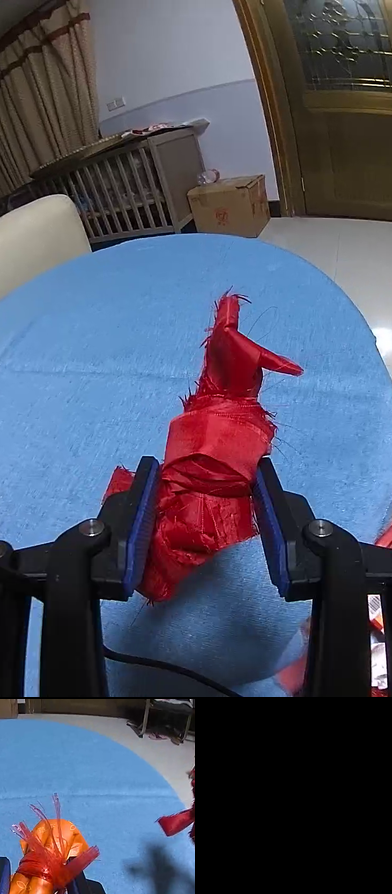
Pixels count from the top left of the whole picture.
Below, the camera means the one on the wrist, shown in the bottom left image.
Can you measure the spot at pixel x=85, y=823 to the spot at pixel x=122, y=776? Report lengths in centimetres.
17.6 centimetres.
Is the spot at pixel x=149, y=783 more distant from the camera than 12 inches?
Yes.
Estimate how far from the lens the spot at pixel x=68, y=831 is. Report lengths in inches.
5.4 inches.
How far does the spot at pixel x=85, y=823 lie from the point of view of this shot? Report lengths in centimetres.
36.8 centimetres.
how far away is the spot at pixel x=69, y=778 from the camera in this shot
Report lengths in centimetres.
46.2 centimetres.
